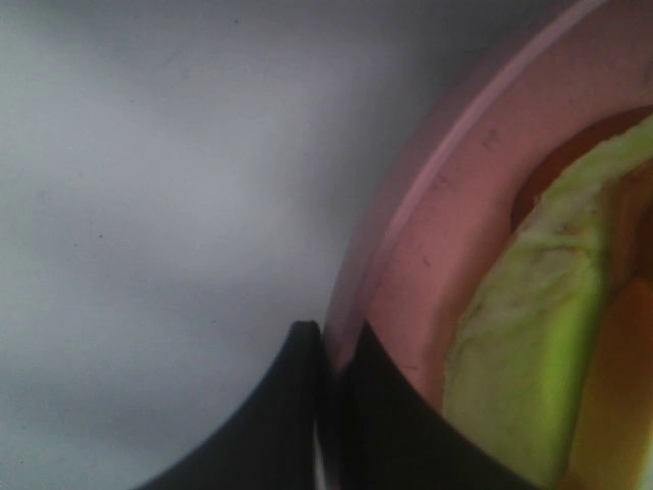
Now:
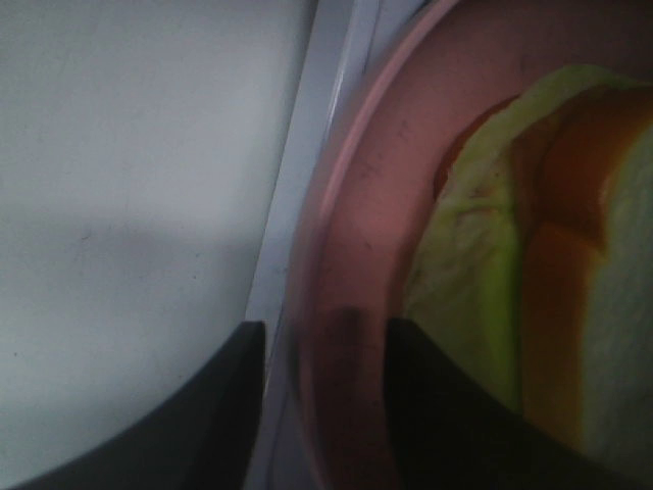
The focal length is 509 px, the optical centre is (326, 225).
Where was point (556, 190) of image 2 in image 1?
out of view
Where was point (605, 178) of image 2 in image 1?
out of view
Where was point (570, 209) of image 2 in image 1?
out of view
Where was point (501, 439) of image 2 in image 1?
on the gripper
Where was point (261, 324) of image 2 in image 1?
on the gripper
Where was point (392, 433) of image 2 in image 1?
on the gripper
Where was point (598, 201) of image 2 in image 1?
out of view
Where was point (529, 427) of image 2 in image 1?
on the gripper
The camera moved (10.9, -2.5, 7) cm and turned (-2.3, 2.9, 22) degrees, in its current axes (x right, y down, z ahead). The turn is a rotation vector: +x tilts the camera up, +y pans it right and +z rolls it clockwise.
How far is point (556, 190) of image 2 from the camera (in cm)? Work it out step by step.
In image 1: out of view, so can't triangulate
Depth by eye ≈ 13.6 cm
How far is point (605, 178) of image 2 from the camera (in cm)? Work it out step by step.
In image 1: out of view, so can't triangulate
Depth by eye ≈ 12.5 cm
